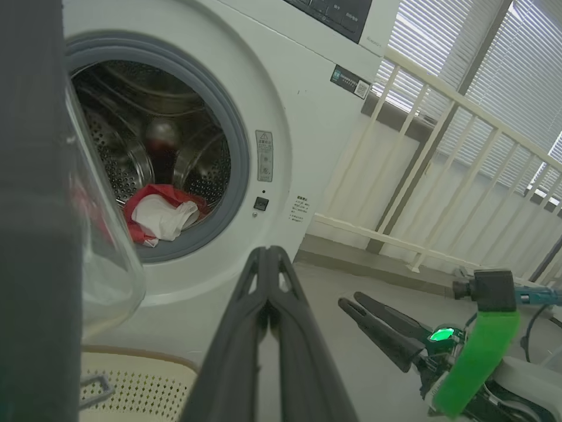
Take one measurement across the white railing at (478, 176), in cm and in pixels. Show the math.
Actual size ≈ 90.0 cm
Opposite edges: (437, 259), (505, 124)
Size in pixels = sqrt((505 - 437)^2 + (259 - 124)^2) = 151 px
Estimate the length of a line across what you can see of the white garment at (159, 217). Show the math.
Actual size ≈ 10.5 cm
Opposite edges: (141, 227), (191, 201)
Size in pixels = sqrt((191 - 141)^2 + (227 - 201)^2) = 56 px
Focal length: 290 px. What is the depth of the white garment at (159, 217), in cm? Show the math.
Distance = focal length * actual size / size in pixels = 290 * 10.5 / 56 = 54.4 cm
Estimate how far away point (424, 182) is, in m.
1.672
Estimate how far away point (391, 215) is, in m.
1.710
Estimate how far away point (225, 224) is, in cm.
49.5
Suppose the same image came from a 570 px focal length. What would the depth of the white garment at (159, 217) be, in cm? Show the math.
Distance = focal length * actual size / size in pixels = 570 * 10.5 / 56 = 106.9 cm
